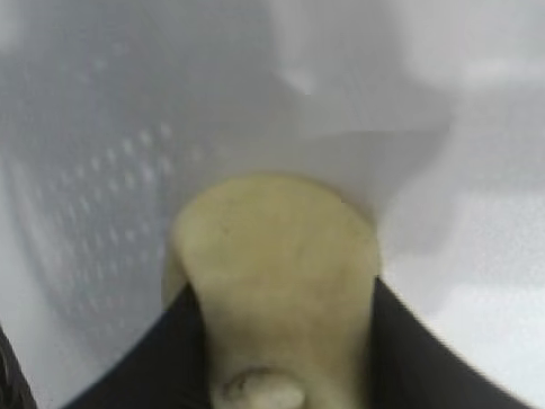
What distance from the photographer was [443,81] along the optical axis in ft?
0.368

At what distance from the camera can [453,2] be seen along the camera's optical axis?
0.343 ft

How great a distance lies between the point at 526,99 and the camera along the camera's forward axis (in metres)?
0.109

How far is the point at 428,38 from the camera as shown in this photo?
0.109m

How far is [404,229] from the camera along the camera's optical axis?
0.425 feet

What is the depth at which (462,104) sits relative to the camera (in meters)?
0.113

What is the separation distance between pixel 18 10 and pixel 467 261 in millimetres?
117

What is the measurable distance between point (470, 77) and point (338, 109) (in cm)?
2.7

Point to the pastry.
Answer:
(280,287)

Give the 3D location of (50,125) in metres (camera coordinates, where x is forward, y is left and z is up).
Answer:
(0.145, 0.056, 0.020)

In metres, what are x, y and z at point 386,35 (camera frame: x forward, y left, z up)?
(0.111, -0.022, 0.033)

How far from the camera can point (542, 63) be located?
105 mm

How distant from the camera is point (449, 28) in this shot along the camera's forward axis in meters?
0.107
